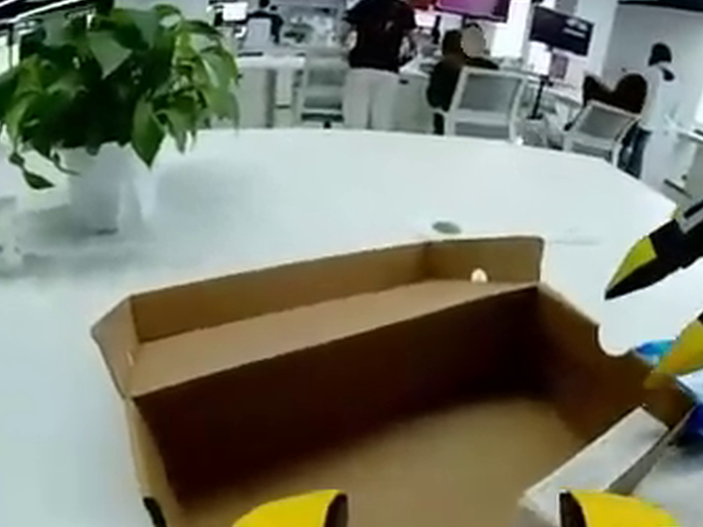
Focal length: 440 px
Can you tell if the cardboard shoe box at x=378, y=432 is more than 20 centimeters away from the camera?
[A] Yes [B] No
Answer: [A]
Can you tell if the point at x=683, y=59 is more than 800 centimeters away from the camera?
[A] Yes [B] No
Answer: [B]
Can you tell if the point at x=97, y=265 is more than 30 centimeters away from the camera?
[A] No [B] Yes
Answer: [B]
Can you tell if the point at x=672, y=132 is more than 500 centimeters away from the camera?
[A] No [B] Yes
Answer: [A]
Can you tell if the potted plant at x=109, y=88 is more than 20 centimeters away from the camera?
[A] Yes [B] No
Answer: [A]
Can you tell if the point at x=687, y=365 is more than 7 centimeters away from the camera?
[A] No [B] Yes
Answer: [B]
